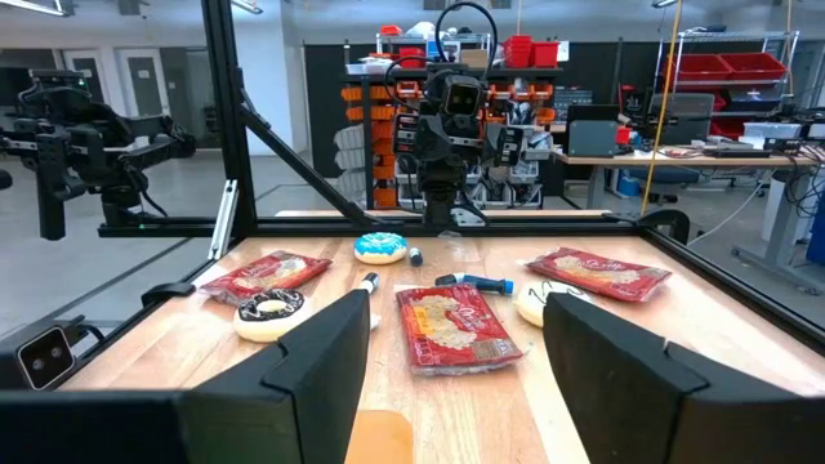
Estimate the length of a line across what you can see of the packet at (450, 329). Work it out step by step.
Real size ≈ 10.2 cm
Opposite edges: (404, 337), (498, 321)
Size in the image = √((498 - 404)² + (337 - 321)²) = 95 px
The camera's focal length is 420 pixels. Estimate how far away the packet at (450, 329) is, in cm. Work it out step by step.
Depth = focal length × real size / size in the image = 420 × 10.2 / 95 = 45.1 cm
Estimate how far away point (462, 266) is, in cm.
63.0
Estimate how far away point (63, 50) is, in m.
4.626
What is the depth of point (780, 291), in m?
2.340
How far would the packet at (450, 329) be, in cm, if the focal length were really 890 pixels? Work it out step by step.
Depth = focal length × real size / size in the image = 890 × 10.2 / 95 = 95.6 cm
